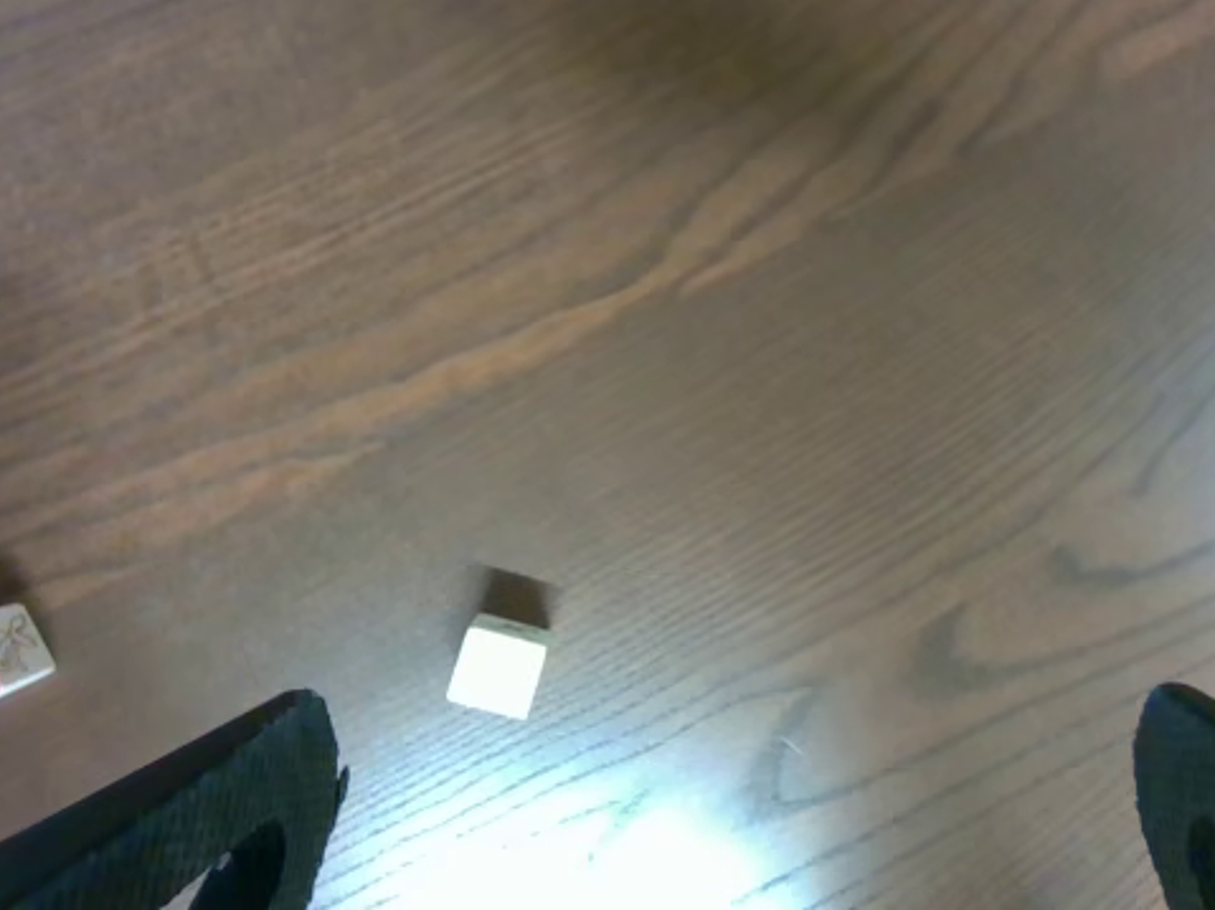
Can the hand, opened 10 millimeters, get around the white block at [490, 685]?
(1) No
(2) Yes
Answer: 1
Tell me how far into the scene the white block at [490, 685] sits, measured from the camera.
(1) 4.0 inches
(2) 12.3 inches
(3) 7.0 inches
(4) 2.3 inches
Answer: 2
